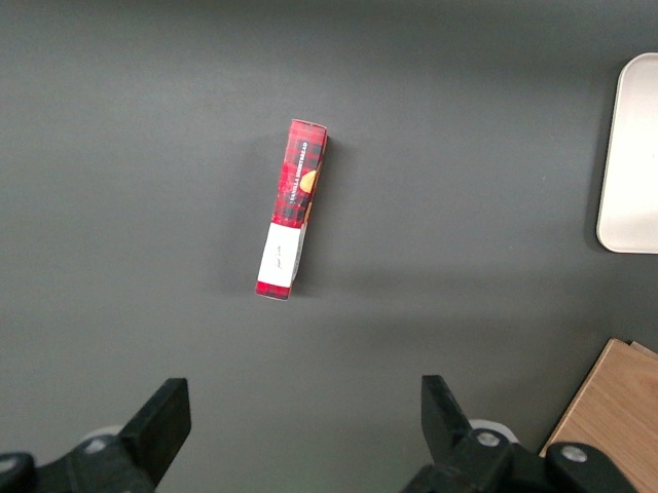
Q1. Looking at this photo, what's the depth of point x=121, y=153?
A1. Seen from the camera, point x=121, y=153 lies at a depth of 535 mm.

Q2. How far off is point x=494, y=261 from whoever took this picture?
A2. The camera's distance to point x=494, y=261 comes out to 571 mm.

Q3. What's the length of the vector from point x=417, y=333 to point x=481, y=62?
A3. The distance from point x=417, y=333 to point x=481, y=62 is 383 mm.

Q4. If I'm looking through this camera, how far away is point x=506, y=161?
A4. The camera's distance to point x=506, y=161 comes out to 548 mm.

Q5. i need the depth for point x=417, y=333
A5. The camera sees point x=417, y=333 at a depth of 589 mm.

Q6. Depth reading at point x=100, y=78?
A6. The z-distance from the camera to point x=100, y=78 is 518 mm.

